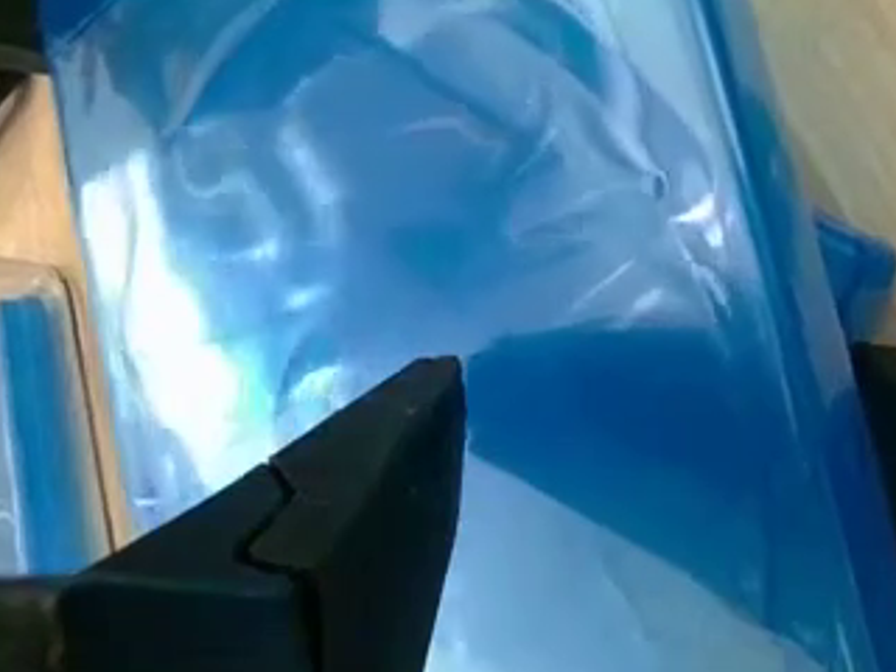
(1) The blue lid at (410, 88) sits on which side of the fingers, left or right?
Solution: left
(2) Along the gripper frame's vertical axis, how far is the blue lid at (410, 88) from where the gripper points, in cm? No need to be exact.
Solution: 3 cm up
